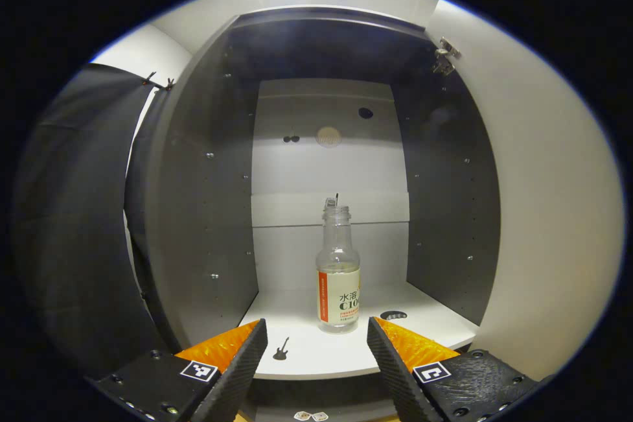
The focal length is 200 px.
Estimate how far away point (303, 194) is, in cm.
43.4
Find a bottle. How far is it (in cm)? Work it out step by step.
Pixel: (336, 260)
Opposite edges: (315, 264), (359, 263)
Apparent span = √((359 − 315)² + (264 − 263)²) = 44 px
Actual span ≈ 5.9 cm
Distance from the camera = focal length × actual span / apparent span = 200 × 5.9 / 44 = 26.8 cm
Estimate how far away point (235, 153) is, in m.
0.300
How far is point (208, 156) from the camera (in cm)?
19.9
